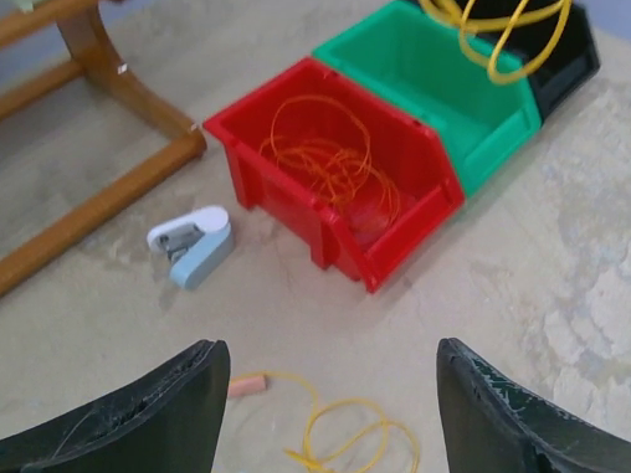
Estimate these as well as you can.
Query: nearer the camera? the black bin seen at (571, 65) or the red plastic bin seen at (410, 158)
Return JSON.
Result: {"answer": "red plastic bin"}
Query: Along whichever side is longest, how long is the red plastic bin seen at (410, 158), in meters? Return JSON.
Result: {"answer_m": 0.182}
Query: Could you tell me whether the red plastic bin seen at (410, 158) would fit into a gap 0.3 m wide? Return JSON.
Result: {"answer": true}
